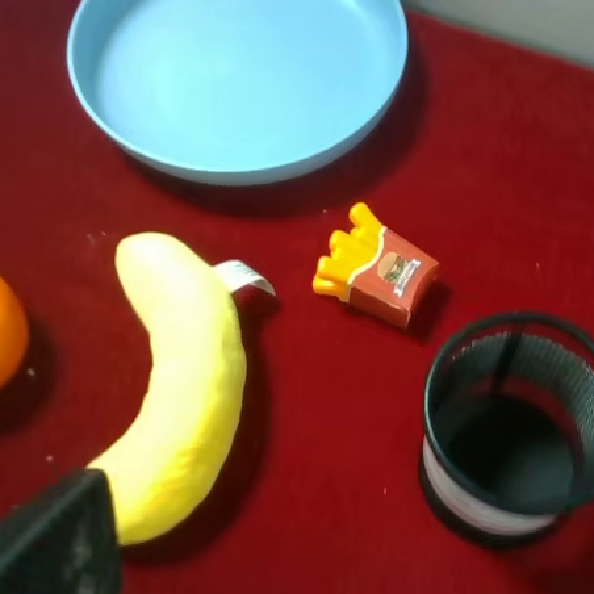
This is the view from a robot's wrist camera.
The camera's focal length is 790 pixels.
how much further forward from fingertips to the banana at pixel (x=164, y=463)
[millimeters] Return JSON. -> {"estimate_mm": 217}
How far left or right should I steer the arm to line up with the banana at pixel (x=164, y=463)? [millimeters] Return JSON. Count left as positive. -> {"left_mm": 110}
